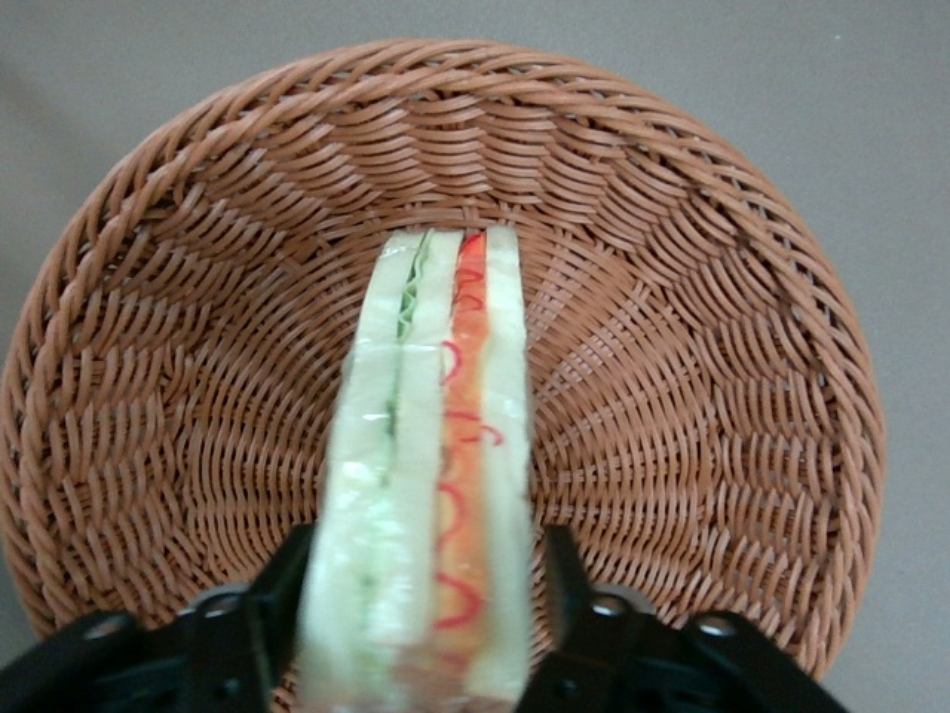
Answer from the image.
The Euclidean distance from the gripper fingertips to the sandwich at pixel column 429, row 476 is 42 mm.
